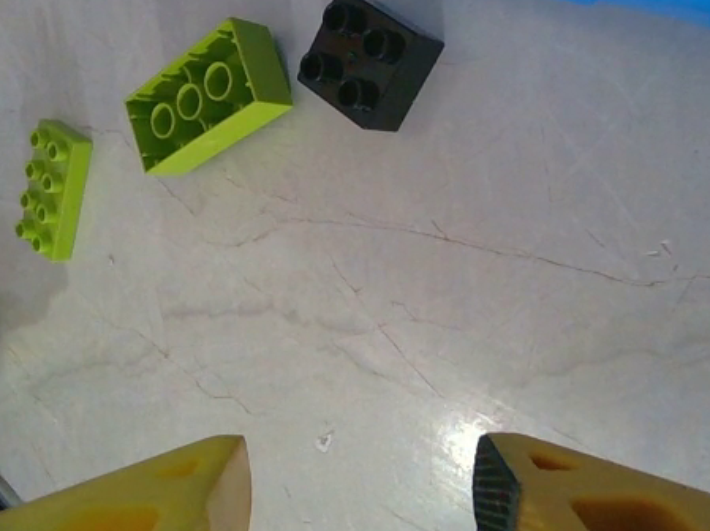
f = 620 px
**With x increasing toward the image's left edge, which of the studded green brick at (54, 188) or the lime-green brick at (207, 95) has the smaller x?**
The lime-green brick.

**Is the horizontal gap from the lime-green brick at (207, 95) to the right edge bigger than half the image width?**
Yes.

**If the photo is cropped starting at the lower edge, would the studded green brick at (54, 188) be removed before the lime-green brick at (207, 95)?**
Yes.

